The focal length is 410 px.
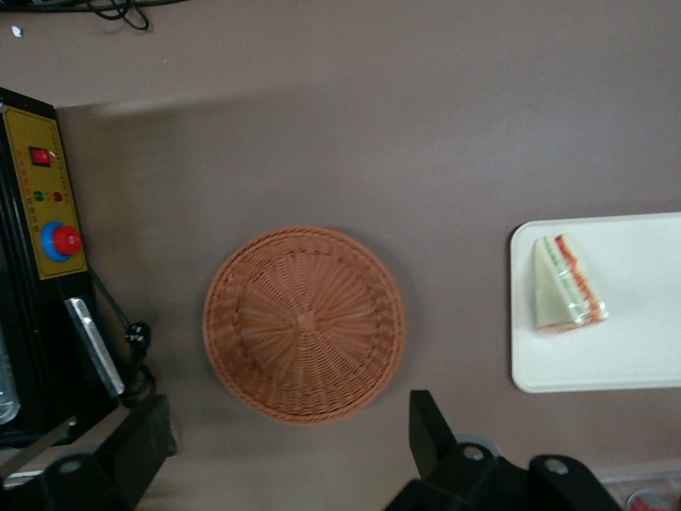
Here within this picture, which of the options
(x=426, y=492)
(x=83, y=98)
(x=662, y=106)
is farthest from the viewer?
(x=83, y=98)

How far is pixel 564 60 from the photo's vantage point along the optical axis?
0.59 m

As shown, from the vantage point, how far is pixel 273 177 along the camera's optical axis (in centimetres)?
63.1

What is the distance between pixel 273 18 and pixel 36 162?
393mm

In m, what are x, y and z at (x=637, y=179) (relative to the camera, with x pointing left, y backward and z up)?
(-0.435, -0.605, 0.120)

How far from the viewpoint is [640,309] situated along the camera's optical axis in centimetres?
62.3

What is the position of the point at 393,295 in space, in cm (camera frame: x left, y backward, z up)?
(-7.1, -59.2, -4.9)

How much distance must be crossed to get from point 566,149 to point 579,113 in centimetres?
5.4

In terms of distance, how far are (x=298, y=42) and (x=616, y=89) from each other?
1.539ft

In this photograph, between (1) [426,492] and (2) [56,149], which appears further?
(2) [56,149]

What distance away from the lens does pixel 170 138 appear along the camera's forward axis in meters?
0.63

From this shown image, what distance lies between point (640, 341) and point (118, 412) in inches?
33.11

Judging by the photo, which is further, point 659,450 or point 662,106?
point 659,450

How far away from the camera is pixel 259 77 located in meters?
0.62

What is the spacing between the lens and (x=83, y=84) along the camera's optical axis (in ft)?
2.07

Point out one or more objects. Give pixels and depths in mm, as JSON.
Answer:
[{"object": "tray", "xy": [638, 351], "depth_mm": 630}]

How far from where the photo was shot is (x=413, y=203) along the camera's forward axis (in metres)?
0.62

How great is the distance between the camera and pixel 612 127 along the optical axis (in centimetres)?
59.9
